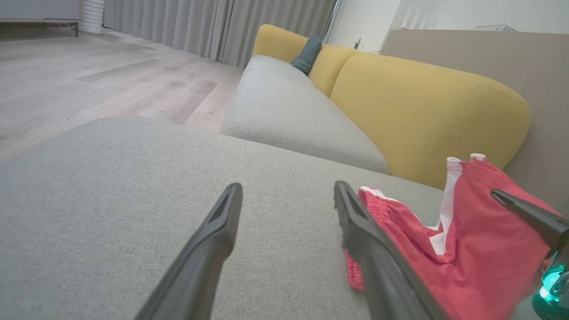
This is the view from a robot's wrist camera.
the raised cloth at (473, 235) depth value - 267mm
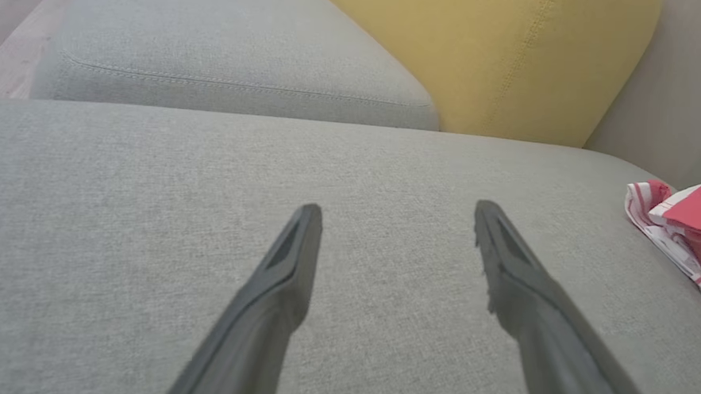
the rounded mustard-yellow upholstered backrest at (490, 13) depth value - 605mm
